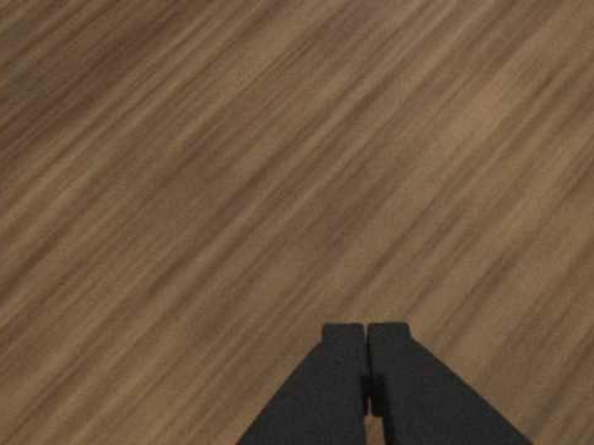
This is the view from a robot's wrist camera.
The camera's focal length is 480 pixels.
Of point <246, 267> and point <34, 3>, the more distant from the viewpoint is point <34, 3>.
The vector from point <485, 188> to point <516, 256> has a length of 3 centimeters.
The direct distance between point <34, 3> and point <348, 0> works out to 15 centimeters.
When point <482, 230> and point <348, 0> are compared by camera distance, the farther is point <348, 0>.
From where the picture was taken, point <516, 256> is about 17 centimeters away.
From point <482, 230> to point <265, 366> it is 9 centimeters.
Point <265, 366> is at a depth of 17 centimeters.
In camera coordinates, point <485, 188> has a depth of 18 centimeters.
